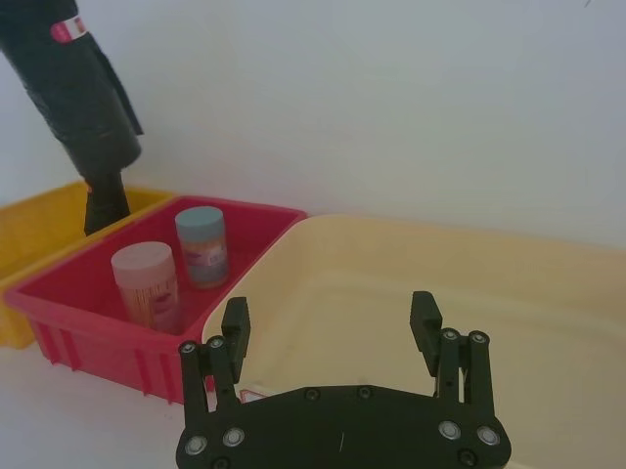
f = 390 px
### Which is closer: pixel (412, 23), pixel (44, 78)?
pixel (44, 78)

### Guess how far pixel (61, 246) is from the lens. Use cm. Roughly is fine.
51

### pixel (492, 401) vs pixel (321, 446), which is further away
pixel (492, 401)

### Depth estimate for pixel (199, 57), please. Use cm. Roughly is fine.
43

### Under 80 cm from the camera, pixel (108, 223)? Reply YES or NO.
YES

